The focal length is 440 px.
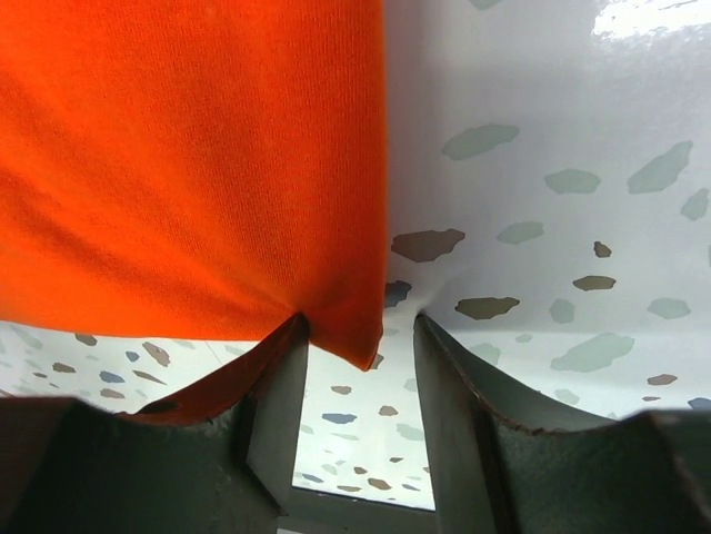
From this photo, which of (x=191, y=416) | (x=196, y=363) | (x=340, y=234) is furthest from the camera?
(x=196, y=363)

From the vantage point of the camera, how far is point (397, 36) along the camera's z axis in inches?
3.35

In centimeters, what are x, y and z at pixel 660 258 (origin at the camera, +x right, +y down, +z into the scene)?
(7.5, -0.4, 11.0)

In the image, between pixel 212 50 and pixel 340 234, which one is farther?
pixel 340 234

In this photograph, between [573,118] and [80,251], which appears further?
[80,251]

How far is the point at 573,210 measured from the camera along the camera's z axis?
0.345 feet

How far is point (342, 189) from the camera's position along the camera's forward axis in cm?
10.7

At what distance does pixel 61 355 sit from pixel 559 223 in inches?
10.18

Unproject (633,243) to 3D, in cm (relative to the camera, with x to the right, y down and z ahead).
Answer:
(6.7, -0.8, 10.8)

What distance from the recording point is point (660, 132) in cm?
8.8

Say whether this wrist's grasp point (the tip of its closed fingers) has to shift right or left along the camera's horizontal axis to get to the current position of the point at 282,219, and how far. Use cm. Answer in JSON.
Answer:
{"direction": "left", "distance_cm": 2.0}

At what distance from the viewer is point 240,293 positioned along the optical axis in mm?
141

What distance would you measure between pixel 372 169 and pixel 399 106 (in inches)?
0.60

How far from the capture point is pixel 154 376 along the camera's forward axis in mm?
232

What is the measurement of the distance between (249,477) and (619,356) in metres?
0.123

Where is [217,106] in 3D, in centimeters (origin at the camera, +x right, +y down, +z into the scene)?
(-3.4, -3.9, 10.1)

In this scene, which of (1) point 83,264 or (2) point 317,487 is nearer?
(1) point 83,264

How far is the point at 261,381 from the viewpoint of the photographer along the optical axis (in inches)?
3.49

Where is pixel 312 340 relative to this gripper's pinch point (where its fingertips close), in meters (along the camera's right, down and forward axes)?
(-0.016, 0.005, 0.001)

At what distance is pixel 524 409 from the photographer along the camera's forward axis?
71mm

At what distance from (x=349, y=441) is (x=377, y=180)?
176 mm

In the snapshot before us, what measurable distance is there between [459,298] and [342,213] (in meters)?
0.049

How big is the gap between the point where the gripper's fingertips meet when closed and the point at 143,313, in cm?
7.8

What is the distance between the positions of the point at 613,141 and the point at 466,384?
0.059 m

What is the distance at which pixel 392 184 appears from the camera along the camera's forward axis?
111 millimetres

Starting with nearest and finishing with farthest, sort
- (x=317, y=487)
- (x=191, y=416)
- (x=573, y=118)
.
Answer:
1. (x=191, y=416)
2. (x=573, y=118)
3. (x=317, y=487)

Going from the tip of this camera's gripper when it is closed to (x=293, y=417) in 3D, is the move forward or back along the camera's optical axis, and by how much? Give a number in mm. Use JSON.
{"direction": "back", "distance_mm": 33}
